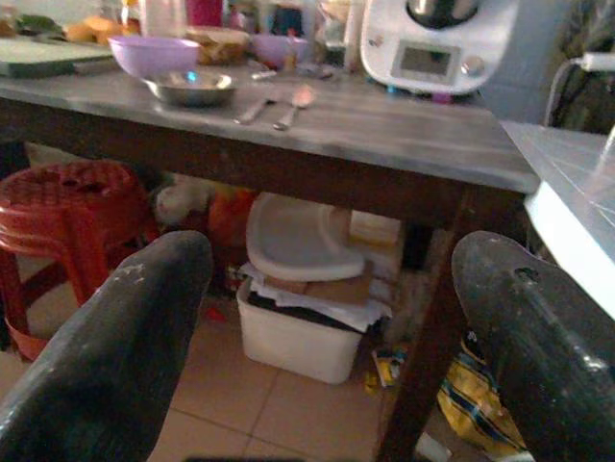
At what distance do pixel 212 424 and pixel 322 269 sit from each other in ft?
1.428

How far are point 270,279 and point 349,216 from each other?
313 millimetres

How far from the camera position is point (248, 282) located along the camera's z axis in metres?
0.963

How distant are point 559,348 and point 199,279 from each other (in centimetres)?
7.3

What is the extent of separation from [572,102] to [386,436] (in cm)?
82.4

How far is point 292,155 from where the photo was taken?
19.20 inches

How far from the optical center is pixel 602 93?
806 mm

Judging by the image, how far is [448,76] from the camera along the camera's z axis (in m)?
0.737

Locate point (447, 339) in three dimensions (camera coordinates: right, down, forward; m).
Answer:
(0.199, 0.157, 0.571)

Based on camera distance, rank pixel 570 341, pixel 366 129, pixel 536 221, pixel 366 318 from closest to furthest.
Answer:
1. pixel 570 341
2. pixel 536 221
3. pixel 366 129
4. pixel 366 318

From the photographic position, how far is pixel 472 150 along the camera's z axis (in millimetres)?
481

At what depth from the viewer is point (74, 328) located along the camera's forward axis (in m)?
0.060

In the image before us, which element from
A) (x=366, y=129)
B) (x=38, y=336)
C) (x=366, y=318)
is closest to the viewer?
(x=366, y=129)

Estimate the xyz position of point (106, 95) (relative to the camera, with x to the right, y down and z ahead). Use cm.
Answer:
(-28.4, -18.8, 53.9)

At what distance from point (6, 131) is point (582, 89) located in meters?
1.104

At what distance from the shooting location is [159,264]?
7.5 cm

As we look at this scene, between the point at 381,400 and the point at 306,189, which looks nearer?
the point at 306,189

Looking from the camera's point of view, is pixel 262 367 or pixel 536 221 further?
pixel 262 367

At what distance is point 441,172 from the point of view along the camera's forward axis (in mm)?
437

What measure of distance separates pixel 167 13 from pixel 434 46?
0.522 metres

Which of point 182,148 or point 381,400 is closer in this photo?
point 182,148

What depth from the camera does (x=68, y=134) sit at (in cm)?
56.2

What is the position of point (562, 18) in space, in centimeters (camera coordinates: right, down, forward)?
(58.3, -49.3, 90.2)
